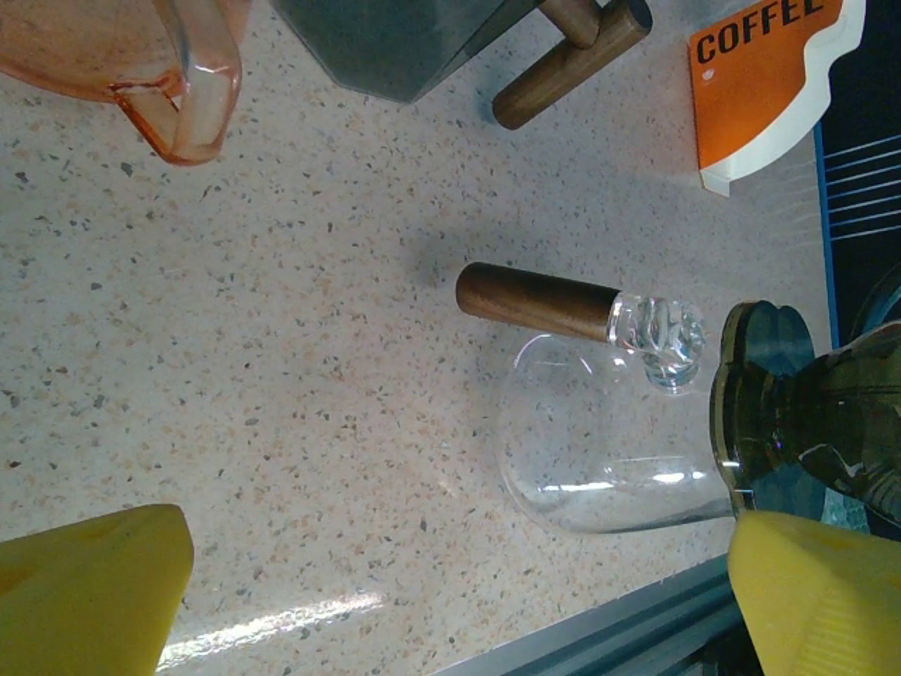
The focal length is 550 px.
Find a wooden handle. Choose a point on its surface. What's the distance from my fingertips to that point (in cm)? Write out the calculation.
Where the fingertips would meet: pixel (457, 538), depth ≈ 9.3 cm
Wooden handle: pixel (493, 292), depth ≈ 21.1 cm
Ahead = object depth - fingertip depth = 21.1 - 9.3 = 11.8 cm
Right of the fingertips ≈ 1.5 cm
Down from the fingertips ≈ -5.2 cm
Total distance = √(ahead² + right² + down²) = √(11.8² + 1.5² + (-5.2)²) = 13.0 cm
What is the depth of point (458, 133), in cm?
27.2
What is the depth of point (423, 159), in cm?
25.7
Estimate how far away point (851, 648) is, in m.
0.066
